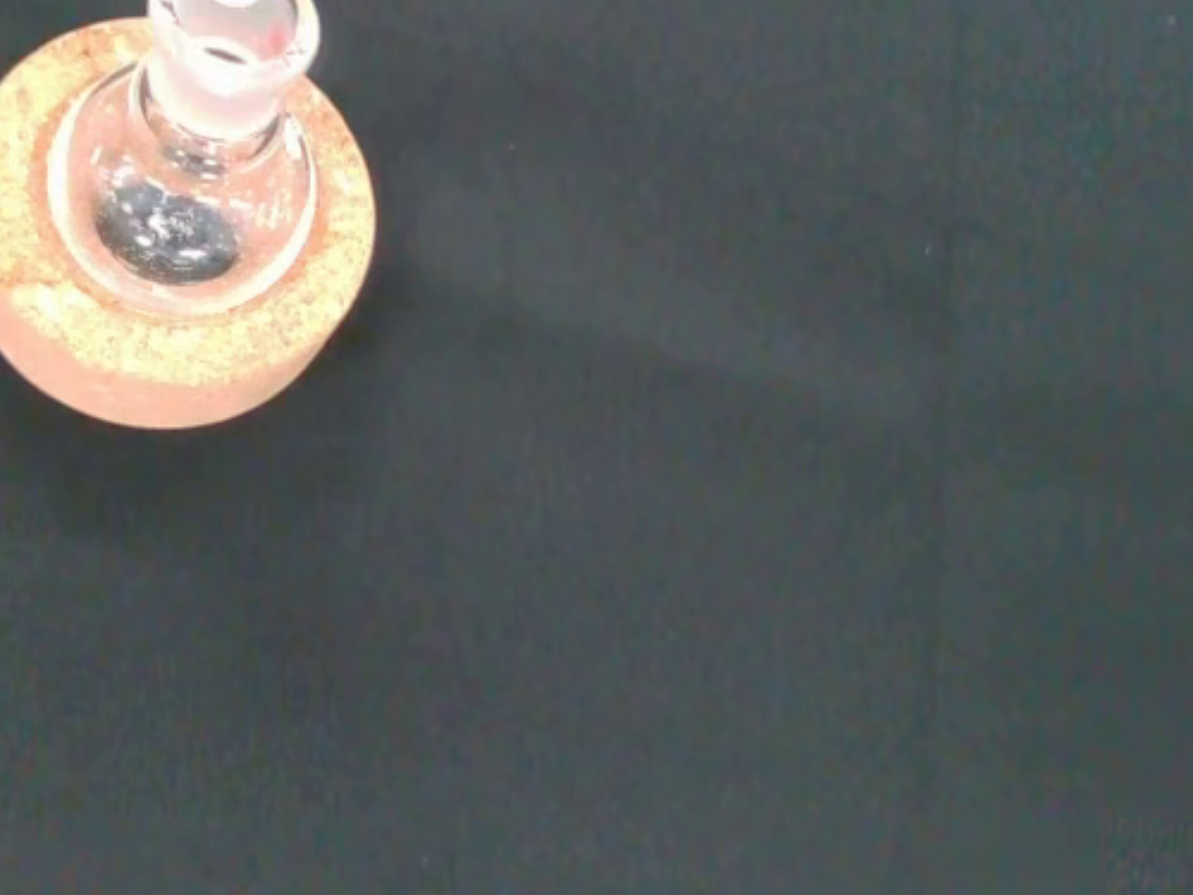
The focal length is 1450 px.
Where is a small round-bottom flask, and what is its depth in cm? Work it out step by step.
Position in the image: (170, 201)
Edge pixels: (102, 24), (226, 416)
Apparent span = sqrt((226 - 102)^2 + (416 - 24)^2) = 411 px
Physical span ≈ 8.1 cm
Distance from the camera = focal length * physical span / apparent span = 1450 * 8.1 / 411 = 28.6 cm
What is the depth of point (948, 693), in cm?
34.5
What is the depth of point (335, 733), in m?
0.291
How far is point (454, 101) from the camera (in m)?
0.348
